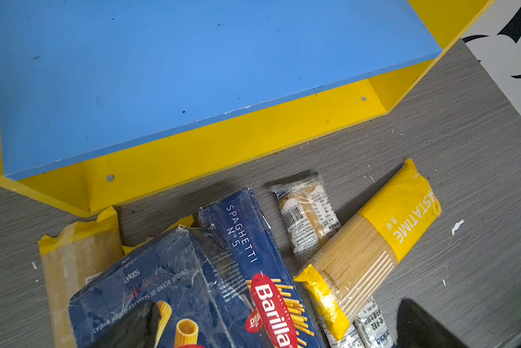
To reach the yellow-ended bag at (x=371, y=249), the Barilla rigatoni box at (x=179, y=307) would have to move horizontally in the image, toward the right.
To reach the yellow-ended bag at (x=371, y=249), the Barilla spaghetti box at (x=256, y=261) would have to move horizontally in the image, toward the right.
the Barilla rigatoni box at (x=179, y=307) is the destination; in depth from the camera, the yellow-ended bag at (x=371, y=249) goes closer
